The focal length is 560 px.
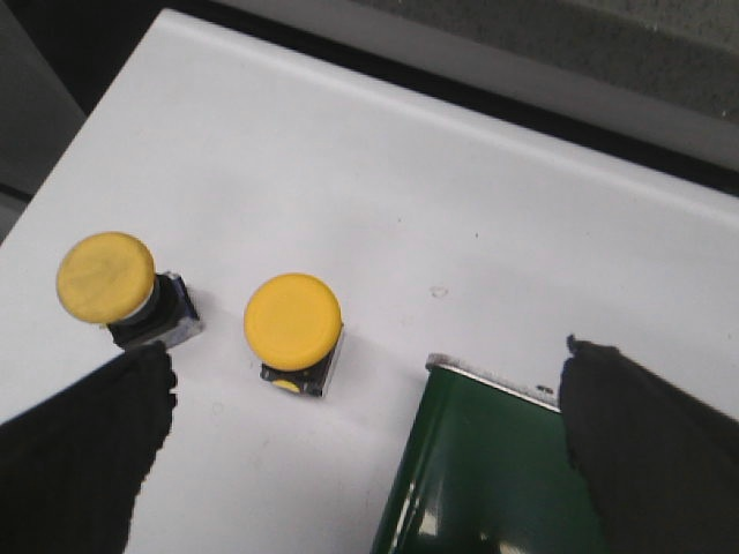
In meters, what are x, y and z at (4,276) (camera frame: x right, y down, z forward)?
(-0.193, 0.013, 0.300)

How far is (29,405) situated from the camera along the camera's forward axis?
27.5 centimetres

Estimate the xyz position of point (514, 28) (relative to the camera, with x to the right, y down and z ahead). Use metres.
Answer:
(0.069, -0.106, 0.272)

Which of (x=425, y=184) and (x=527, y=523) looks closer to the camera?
(x=527, y=523)

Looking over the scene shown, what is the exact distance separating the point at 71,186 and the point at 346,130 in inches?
6.29

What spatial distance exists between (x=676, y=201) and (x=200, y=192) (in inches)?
10.59

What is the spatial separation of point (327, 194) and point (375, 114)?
0.061 m

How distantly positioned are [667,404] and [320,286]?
0.516 feet

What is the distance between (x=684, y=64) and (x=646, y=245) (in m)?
0.099

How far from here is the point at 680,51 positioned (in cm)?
24.9

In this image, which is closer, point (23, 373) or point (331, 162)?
point (23, 373)

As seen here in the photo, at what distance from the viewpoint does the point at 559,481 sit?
7.93 inches

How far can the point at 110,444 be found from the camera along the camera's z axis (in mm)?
80

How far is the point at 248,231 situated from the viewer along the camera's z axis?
0.313 m

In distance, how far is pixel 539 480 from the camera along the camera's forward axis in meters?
0.202

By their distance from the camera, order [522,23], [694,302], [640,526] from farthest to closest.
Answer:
[694,302]
[522,23]
[640,526]

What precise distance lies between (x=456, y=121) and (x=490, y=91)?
27mm

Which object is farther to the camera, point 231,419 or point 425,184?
point 425,184

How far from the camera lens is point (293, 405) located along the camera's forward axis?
10.87 inches

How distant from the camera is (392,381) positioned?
28.1 cm

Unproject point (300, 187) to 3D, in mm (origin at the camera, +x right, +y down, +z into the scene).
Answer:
(-40, -36, 324)

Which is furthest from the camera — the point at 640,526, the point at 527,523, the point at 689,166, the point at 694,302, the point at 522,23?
the point at 689,166

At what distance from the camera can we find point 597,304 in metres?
0.298
